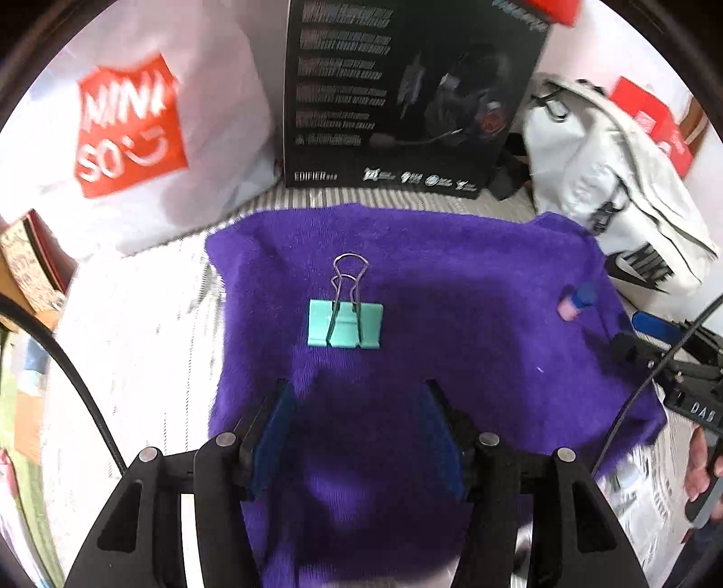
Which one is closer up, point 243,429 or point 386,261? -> point 243,429
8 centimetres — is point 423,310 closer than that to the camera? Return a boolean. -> false
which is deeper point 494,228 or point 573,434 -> point 494,228
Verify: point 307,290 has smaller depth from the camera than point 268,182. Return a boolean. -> true
